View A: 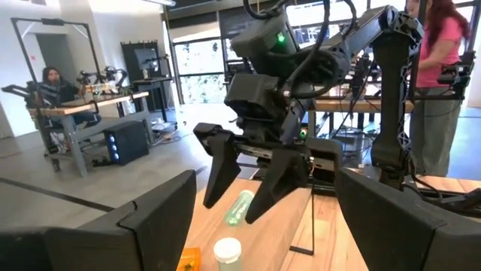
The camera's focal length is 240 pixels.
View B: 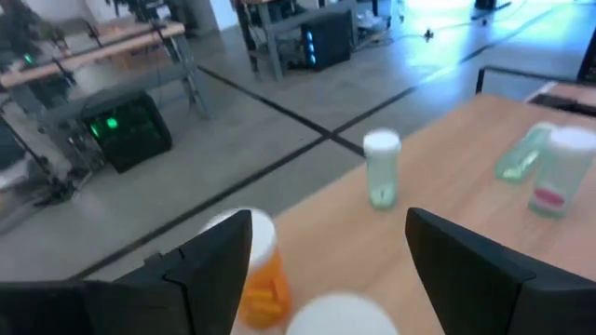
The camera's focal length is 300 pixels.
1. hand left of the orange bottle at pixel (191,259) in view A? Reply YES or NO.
NO
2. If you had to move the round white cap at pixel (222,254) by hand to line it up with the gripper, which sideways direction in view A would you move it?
right
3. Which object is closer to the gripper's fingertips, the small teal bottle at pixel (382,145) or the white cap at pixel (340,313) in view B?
white cap
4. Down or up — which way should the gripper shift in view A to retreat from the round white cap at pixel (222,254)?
up
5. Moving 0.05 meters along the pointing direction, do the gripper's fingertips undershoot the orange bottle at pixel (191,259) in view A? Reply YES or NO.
YES
